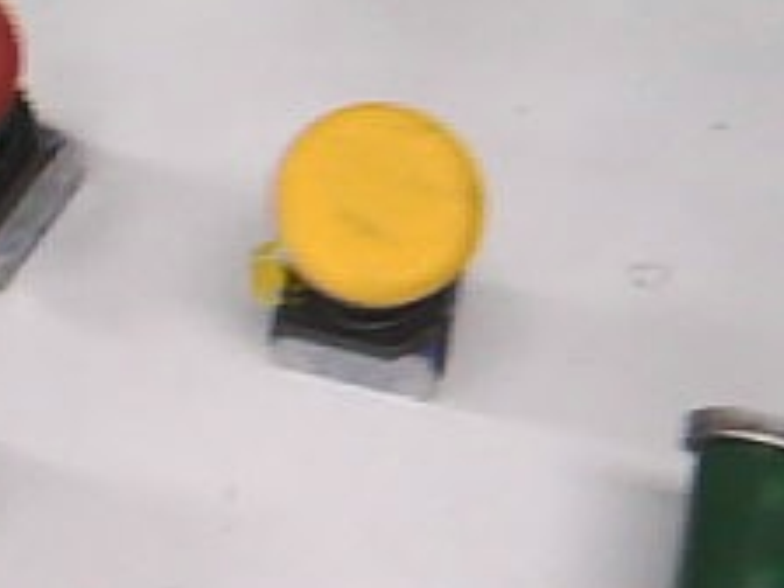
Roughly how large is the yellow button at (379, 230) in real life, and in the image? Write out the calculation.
Physical span ≈ 3.8 cm
Edge pixels: (379, 103), (379, 306)
Span in pixels = 306 - 103 = 203 px
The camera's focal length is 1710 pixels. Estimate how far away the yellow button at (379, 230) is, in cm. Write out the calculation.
Depth = focal length × physical span / span in pixels = 1710 × 3.8 / 203 = 32.0 cm
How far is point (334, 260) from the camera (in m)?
0.297
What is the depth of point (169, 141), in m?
0.383
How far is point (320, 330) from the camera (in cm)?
33.7
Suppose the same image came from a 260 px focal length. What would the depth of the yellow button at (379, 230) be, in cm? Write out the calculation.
Depth = focal length × physical span / span in pixels = 260 × 3.8 / 203 = 4.9 cm
